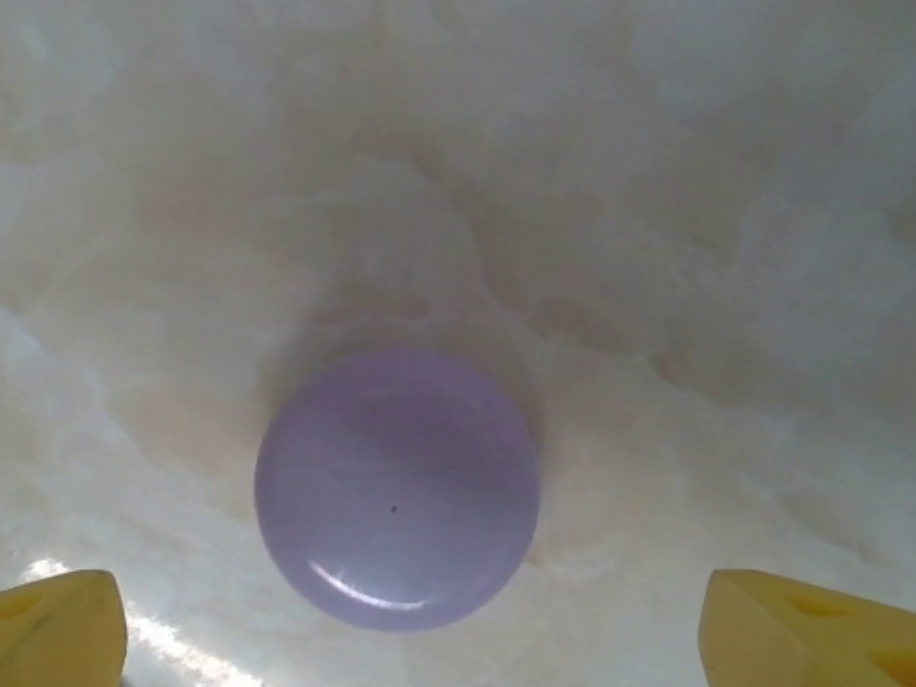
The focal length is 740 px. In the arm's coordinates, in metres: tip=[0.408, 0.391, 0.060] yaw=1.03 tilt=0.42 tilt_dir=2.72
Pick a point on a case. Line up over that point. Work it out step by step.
Case: pixel (399, 484)
Spot straight below the gripper: (420, 538)
Gap right in the picture ≈ -0.003 m
Gap up in the picture ≈ 0.010 m
Picture right, in the arm's axes = (cos(yaw), sin(yaw)) = (cos(1.03), sin(1.03)) = (0.515, 0.857)
Picture up, in the arm's axes = (-sin(yaw), cos(yaw)) = (-0.857, 0.515)
Move = gap right × picture right + gap up × picture up = -0.003 × (0.515, 0.857) + 0.010 × (-0.857, 0.515) = (-0.010, 0.003) m
New position = tip + move = (0.408, 0.391) + (-0.010, 0.003) = (0.398, 0.394) m
Length of the move = √((-0.010)² + 0.003²) = 0.010 m
Lined up before the move (within 0.02 m)? 0.010 < 0.02, so yes
